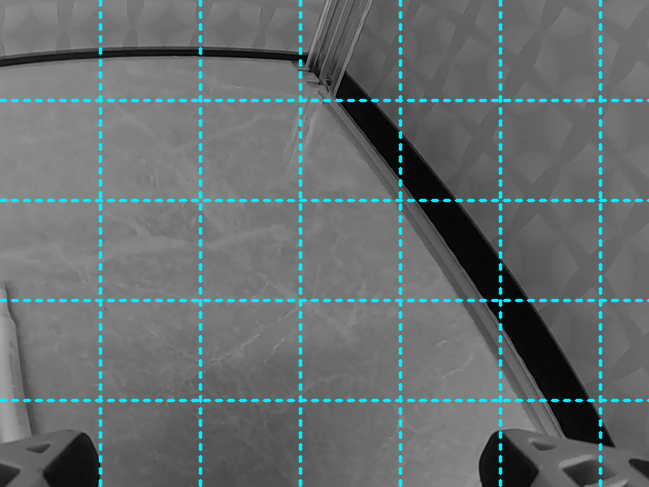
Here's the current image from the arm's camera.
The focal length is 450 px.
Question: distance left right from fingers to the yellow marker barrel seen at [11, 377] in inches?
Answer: left 5 inches

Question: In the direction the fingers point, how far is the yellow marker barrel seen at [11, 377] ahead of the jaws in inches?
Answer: 2 inches

